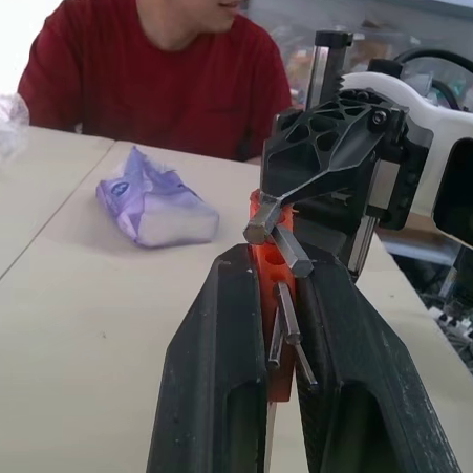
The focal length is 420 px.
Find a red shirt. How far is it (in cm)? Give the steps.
Position in the image: (156, 64)
Edge pixels: (32, 48), (289, 93)
Apparent span = √((289 - 32)² + (93 - 48)²) = 261 px
True span ≈ 50.7 cm
Distance from the camera = focal length × true span / apparent span = 420 × 50.7 / 261 = 81.6 cm
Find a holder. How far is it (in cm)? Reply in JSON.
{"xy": [263, 284], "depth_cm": 7.8}
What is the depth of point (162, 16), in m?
0.760
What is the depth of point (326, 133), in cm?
13.0
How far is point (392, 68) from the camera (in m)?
0.178
